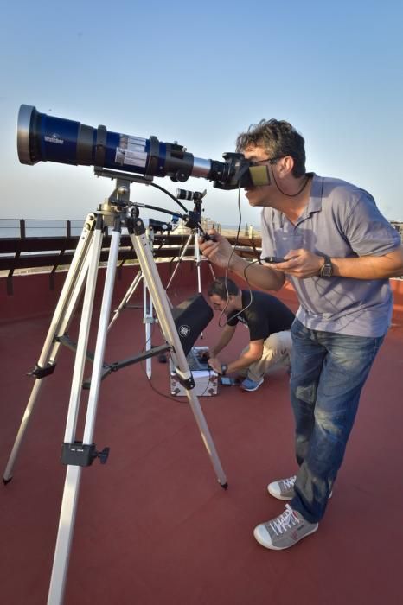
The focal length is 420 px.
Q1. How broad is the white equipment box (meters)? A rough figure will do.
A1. Around 0.3 metres.

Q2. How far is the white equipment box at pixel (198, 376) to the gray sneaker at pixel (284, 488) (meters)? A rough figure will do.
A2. Around 0.9 metres.

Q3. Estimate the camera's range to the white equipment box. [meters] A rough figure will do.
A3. Around 2.4 metres.

